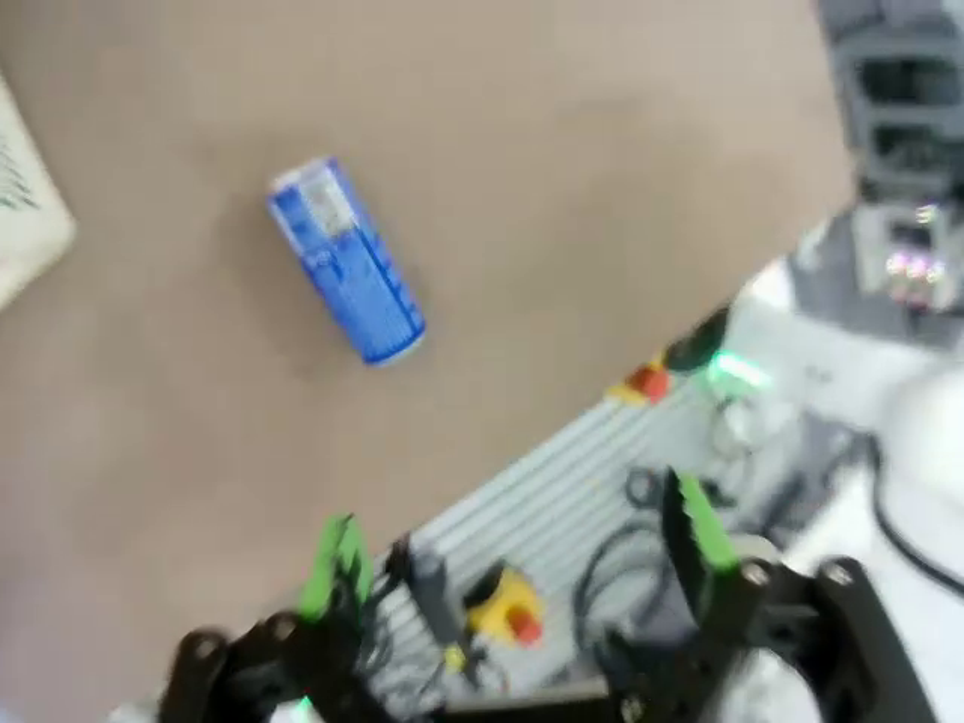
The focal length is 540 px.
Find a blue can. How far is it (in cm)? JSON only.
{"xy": [329, 229], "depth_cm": 31.7}
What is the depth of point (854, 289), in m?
2.314
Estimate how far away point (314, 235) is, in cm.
31.5
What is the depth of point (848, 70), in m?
1.691
